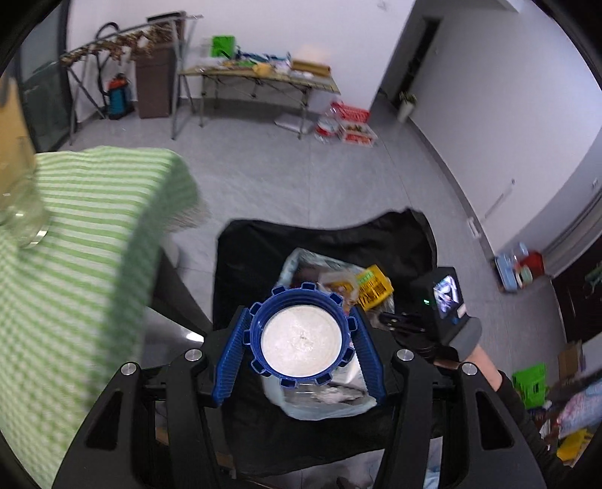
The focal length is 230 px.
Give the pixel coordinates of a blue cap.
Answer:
[301,335]

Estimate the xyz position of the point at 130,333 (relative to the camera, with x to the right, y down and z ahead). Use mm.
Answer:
(-146, 70, 155)

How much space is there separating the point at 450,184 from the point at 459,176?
0.15m

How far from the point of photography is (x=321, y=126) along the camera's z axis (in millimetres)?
1627

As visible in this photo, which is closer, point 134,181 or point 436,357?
point 134,181

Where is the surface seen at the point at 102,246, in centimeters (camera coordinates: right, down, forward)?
(-17.2, -0.6, 15.0)

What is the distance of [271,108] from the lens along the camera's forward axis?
1.84 m

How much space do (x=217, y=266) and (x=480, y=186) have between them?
2209 mm

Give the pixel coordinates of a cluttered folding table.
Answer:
[260, 79]

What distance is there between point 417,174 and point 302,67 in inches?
53.68

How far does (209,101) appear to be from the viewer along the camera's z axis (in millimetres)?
1709

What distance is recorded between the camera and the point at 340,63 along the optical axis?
1.44 metres

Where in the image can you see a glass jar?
(19, 203)

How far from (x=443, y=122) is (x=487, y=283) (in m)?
1.92

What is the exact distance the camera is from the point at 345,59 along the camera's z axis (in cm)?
141.6

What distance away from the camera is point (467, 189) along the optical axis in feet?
5.65

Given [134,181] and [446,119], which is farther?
[446,119]

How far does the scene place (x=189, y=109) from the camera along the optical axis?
1667 millimetres

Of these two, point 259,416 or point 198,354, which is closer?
point 198,354

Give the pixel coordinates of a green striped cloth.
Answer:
[75, 263]

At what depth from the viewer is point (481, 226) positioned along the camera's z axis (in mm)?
1532
